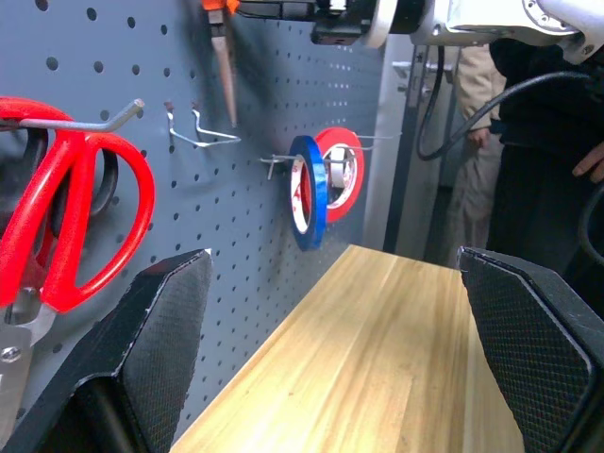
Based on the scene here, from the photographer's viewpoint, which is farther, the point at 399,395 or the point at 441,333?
the point at 441,333

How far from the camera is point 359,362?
423 mm

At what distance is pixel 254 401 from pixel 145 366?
336mm

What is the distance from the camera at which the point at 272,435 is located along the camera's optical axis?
334 millimetres

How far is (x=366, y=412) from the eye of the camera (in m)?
0.362

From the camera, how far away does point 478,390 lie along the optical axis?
0.396 m

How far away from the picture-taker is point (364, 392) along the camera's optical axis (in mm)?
385

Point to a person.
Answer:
[481,142]

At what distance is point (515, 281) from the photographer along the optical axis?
0.254ft

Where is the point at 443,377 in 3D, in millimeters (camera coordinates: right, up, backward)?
(156, -166, -410)

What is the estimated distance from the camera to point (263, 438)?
33.1 centimetres

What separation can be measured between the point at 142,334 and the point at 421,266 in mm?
663

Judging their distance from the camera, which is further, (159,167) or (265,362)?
(265,362)

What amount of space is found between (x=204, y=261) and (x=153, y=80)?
0.172 metres

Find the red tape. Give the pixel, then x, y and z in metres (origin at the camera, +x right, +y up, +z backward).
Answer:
(344, 170), at (0.057, 0.077, -0.497)

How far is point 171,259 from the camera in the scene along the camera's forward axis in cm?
9.0

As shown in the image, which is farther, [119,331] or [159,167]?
[159,167]

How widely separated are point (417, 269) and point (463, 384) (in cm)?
27.9

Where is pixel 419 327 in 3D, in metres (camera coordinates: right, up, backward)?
(0.156, -0.131, -0.493)
